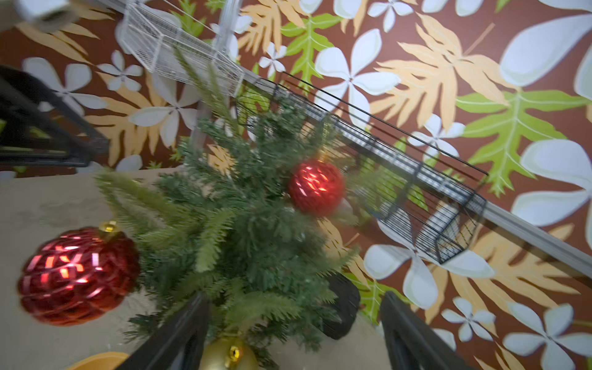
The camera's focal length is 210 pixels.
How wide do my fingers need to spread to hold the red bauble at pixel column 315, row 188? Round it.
5 cm

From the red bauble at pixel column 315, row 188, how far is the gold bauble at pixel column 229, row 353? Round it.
14 cm

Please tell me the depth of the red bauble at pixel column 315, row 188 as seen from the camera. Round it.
18 cm

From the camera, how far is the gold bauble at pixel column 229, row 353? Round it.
16 cm

